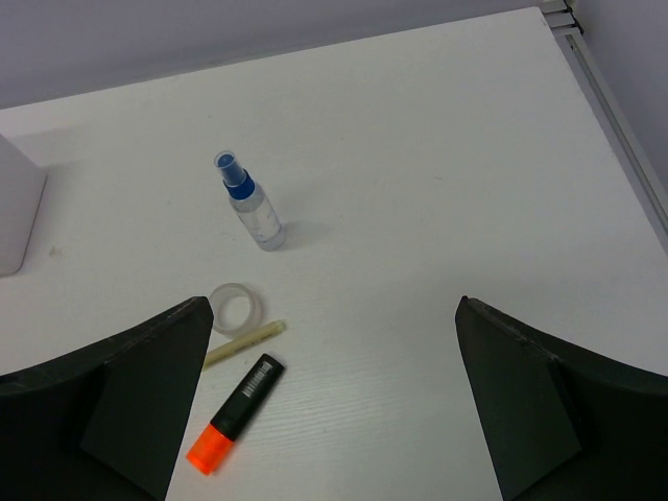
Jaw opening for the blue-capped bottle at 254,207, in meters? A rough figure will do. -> about 0.03 meters
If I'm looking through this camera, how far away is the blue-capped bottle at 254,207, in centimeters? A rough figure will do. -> about 35 centimeters
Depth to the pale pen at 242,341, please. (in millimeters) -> about 376 millimeters
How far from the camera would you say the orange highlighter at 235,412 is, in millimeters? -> about 343 millimeters
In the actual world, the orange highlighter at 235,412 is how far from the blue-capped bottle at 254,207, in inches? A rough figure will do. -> about 7 inches
